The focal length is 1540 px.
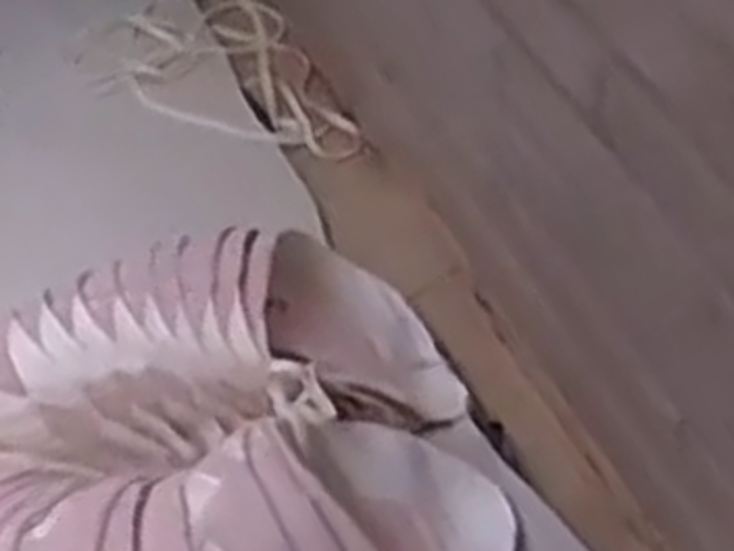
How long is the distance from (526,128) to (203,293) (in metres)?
0.242

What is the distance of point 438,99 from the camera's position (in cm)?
117.8

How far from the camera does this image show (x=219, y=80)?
1391mm

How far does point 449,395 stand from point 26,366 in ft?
0.960

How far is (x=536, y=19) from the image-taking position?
3.093 ft

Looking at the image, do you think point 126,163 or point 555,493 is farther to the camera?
point 126,163

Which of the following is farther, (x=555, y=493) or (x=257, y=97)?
(x=257, y=97)

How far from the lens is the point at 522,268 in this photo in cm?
111.8

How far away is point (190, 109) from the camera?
1.374 m

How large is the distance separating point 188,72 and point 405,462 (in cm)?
51.4

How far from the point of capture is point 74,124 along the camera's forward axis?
4.574ft

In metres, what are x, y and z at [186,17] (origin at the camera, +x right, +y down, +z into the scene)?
(-0.170, -0.243, 1.449)

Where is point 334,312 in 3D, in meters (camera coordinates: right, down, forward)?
(-0.023, 0.026, 1.117)

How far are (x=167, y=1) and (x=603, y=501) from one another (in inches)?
25.98

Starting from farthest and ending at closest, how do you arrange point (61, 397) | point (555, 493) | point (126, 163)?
point (126, 163) → point (555, 493) → point (61, 397)

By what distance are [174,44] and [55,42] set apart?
0.118 m

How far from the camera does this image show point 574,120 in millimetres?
950

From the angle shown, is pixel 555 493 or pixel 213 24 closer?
pixel 555 493

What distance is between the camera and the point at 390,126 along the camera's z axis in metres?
1.290

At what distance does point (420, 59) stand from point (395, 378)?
25.6 centimetres

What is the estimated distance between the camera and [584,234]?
39.48 inches

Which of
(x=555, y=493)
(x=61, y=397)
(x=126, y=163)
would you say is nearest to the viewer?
(x=61, y=397)

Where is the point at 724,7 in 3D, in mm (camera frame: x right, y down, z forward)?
(176, -132, 745)
